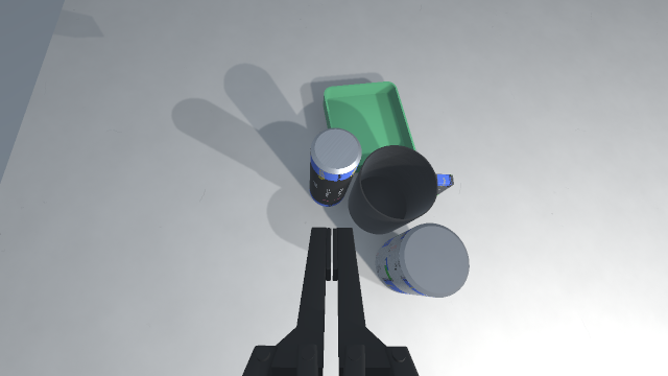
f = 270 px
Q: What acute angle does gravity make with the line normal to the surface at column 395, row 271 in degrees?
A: 90
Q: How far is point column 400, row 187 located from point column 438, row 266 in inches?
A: 6.1
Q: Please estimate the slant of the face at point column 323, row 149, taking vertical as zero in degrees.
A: 90
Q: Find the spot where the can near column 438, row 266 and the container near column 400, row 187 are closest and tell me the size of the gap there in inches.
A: 0.3
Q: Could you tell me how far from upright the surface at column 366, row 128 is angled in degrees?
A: 90
